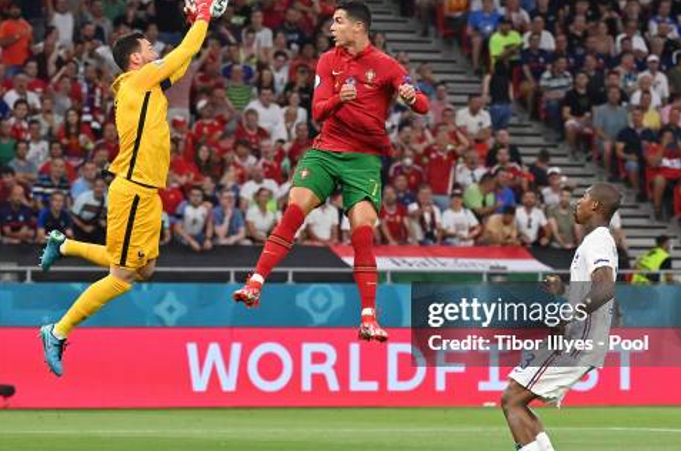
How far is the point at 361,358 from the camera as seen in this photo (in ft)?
85.5

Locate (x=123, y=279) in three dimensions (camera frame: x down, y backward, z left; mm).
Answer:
(449, -15171, 1822)

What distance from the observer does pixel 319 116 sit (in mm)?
14836

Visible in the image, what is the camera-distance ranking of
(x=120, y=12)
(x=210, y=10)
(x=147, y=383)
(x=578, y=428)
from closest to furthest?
(x=210, y=10) → (x=578, y=428) → (x=147, y=383) → (x=120, y=12)

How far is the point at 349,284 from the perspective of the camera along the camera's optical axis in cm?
2600

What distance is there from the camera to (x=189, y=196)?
2782 cm

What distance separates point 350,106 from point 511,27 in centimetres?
2028

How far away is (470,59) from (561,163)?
3.05m

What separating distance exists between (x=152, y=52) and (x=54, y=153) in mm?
12668

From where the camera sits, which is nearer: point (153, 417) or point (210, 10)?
point (210, 10)

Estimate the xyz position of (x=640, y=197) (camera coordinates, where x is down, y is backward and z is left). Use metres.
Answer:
(-0.52, -33.78, -5.60)

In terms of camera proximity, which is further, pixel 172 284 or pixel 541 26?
pixel 541 26

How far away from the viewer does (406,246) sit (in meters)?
28.3

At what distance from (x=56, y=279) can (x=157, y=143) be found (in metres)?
11.3

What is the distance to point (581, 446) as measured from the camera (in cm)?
1740

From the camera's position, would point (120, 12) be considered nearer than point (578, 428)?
No

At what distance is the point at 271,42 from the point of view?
3234 centimetres

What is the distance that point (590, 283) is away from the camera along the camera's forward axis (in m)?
12.3

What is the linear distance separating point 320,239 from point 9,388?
6046mm

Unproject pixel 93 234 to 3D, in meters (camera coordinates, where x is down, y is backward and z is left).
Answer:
(0.13, -26.14, 3.57)

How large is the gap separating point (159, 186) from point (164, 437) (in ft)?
14.1

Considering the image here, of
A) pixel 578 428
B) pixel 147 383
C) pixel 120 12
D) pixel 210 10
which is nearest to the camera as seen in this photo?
pixel 210 10

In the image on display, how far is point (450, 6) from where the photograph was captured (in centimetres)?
3542
